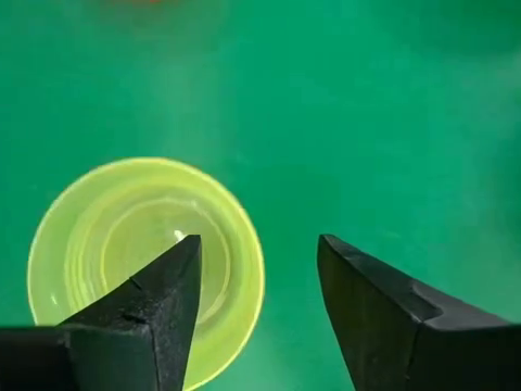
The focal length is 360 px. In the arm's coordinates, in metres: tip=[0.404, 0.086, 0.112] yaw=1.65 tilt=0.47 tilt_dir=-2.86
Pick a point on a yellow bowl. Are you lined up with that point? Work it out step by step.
Yellow bowl: pixel (145, 201)
Spot straight below the gripper: (271, 248)
Offset right in the picture ≈ -0.072 m
Offset up in the picture ≈ 0.027 m
Picture right, in the arm's axes = (cos(yaw), sin(yaw)) = (cos(1.65), sin(1.65)) = (-0.079, 0.997)
Picture up, in the arm's axes = (-sin(yaw), cos(yaw)) = (-0.997, -0.079)
Move = offset right · picture right + offset up · picture up = -0.072 · (-0.079, 0.997) + 0.027 · (-0.997, -0.079) = (-0.021, -0.074) m
New position = tip + move = (0.404, 0.086) + (-0.021, -0.074) = (0.383, 0.012) m
Length of the move = √((-0.021)² + (-0.074)²) = 0.077 m
Lined up (within 0.02 m)? 0.077 ≥ 0.02, so no
